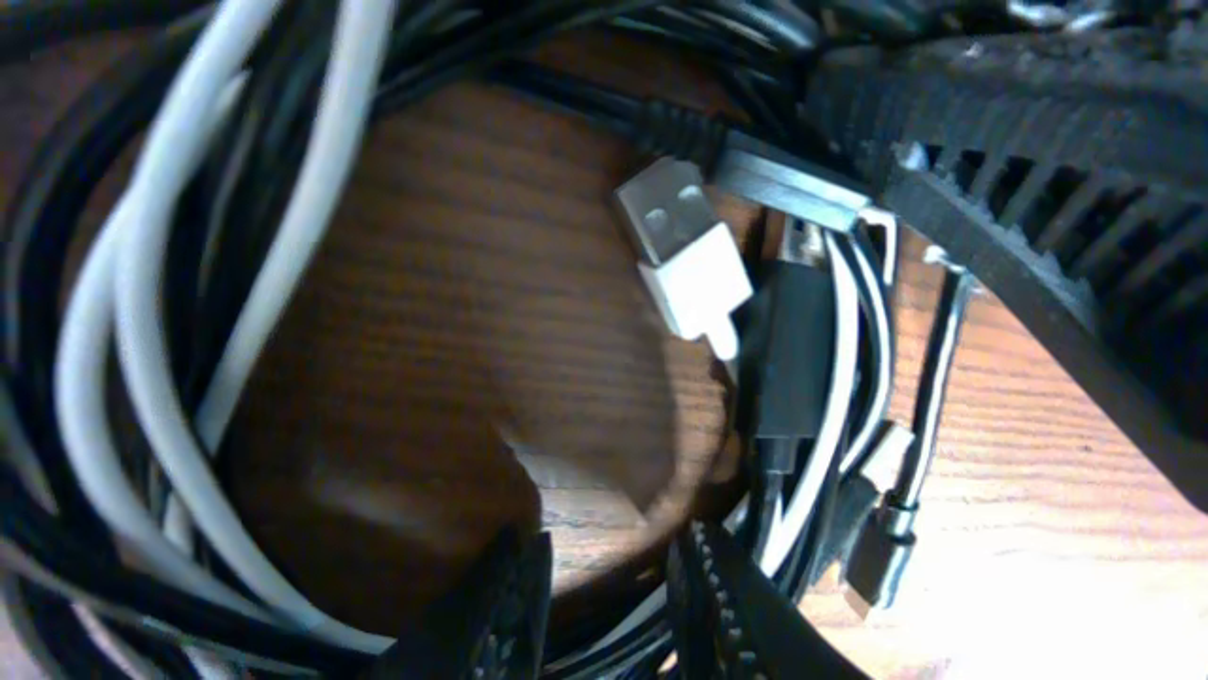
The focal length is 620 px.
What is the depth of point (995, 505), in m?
0.153
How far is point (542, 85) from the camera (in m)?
0.077
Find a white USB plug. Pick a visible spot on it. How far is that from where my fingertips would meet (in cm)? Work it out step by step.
Where the fingertips would meet: pixel (602, 557), depth: about 9.5 cm
White USB plug: pixel (689, 265), depth: about 9.1 cm
Ahead = object depth - fingertip depth = 9.1 - 9.5 = -0.4 cm
Right of the fingertips: about 1.3 cm
Down from the fingertips: about -4.5 cm
Distance = sqrt(ahead^2 + right^2 + down^2) = sqrt((-0.4)^2 + 1.3^2 + (-4.5)^2) = 4.7 cm
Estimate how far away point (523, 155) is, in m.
0.080
